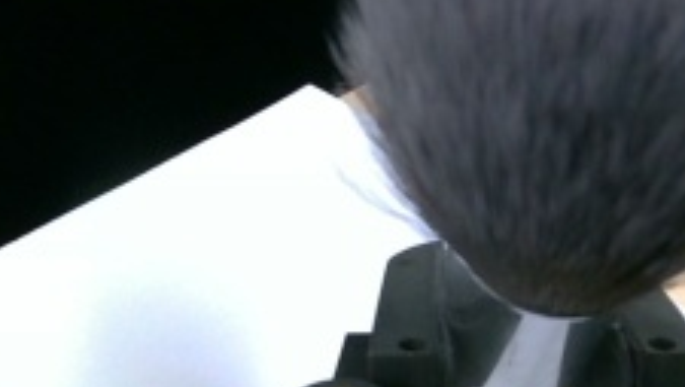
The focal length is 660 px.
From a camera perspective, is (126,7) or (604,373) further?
(126,7)

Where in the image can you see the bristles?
(604, 77)

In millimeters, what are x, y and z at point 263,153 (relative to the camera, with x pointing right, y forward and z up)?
(-55, 503, 28)

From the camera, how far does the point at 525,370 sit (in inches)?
3.19

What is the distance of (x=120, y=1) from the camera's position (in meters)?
0.797

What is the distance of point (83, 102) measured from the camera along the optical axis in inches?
31.73

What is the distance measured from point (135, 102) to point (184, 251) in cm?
44.5

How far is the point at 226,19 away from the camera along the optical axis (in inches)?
34.33

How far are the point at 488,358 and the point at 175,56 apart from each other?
0.817 m

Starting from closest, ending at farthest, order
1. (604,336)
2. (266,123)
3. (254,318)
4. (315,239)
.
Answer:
(604,336)
(254,318)
(315,239)
(266,123)

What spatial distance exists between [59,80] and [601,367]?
796 mm

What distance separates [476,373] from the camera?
0.084 m

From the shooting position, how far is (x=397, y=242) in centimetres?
39.0

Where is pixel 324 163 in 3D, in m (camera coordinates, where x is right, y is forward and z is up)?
(-0.011, 0.474, 0.020)

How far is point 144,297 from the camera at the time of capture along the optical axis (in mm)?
411

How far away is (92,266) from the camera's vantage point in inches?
17.67

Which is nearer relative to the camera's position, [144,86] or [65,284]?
[65,284]
